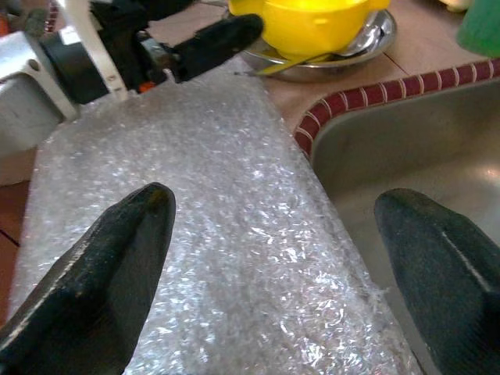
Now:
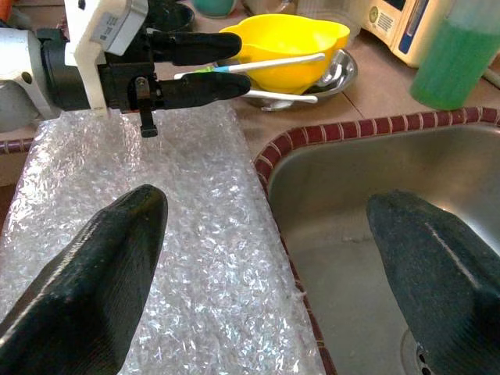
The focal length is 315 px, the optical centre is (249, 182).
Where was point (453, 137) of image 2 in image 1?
out of view
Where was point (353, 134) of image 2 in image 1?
[397, 95]
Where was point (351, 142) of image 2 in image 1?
[396, 104]
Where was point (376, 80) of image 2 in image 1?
[414, 30]
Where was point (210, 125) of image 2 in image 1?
[238, 98]
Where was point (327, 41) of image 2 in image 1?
out of view
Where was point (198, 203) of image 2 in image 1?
[238, 189]
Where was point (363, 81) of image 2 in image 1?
[400, 33]
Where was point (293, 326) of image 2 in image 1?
[379, 331]
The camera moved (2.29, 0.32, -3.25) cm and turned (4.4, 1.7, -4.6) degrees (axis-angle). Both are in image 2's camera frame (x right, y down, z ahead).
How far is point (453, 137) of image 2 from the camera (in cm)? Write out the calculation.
Match in image 1: out of view, so can't triangulate
Depth by eye ≈ 35.5 cm
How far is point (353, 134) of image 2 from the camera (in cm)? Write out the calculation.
Match in image 1: (397, 95)
Lens distortion: small
With the camera's turn undone = (397, 95) rotated by (-4.4, -1.7, 4.6) degrees = (389, 133)
Parallax in x = 389 - 353 = 36 px
Pixels from centre = 389 - 249 = 140 px
Depth = (focal length · move right - pixels from centre · move ahead) / parallax = (315 · 2.29 - 140 · (-3.25)) / 36 = (721.35 - (-455)) / 36 = 1176.35 / 36 = 32.7 cm
